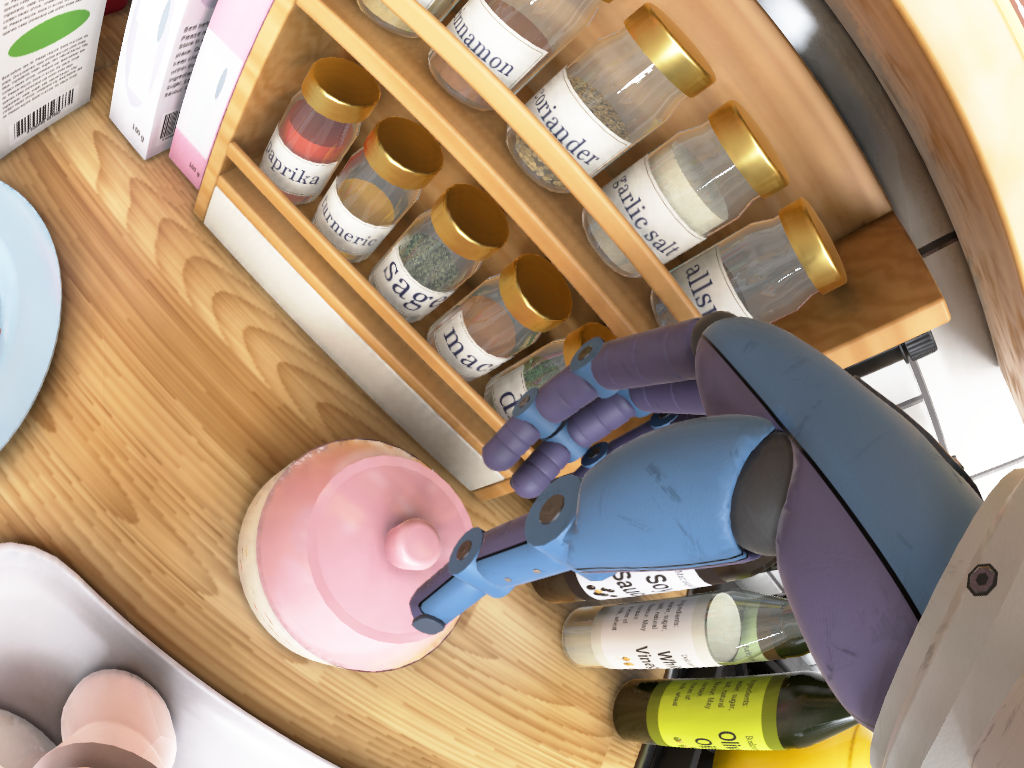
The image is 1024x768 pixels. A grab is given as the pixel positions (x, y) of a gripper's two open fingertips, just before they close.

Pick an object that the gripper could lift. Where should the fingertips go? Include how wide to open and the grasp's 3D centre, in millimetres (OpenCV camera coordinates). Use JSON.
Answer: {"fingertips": [[669, 686], [696, 582]], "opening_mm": 81, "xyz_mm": [115, 166, 308]}

